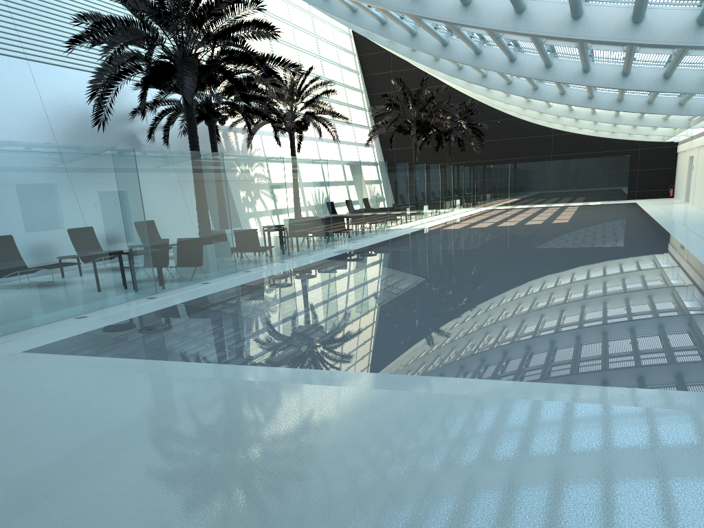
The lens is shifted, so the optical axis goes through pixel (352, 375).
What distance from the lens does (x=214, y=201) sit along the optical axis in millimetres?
13067

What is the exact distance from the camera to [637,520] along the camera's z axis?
306cm

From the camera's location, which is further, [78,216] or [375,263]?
[375,263]

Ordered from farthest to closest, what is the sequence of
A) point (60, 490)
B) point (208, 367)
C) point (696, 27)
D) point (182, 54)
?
point (182, 54), point (696, 27), point (208, 367), point (60, 490)

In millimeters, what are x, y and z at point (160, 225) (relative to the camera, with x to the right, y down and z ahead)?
(-3674, -2886, 11501)

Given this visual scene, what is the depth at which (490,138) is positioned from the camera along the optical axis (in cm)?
3966

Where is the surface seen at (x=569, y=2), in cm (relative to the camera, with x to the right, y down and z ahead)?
(335, -574, 923)

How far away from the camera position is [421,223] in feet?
90.2

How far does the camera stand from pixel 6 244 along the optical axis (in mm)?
8539

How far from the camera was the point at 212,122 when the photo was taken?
19.9 meters

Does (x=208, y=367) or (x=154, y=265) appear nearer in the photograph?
(x=208, y=367)

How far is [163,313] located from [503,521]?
792cm

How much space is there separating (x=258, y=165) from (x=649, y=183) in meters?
31.3

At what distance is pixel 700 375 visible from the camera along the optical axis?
5.26 metres

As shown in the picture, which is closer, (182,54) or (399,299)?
(399,299)

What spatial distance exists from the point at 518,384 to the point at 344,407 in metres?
1.59

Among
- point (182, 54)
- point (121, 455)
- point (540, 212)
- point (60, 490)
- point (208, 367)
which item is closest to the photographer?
point (60, 490)

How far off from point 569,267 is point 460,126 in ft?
90.9

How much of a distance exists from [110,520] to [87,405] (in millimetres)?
2280

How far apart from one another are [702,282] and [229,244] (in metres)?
9.47

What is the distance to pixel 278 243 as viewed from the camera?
15774 mm

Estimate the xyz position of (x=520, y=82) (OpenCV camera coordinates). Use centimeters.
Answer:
(603, -1048, 2142)

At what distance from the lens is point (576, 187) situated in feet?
123
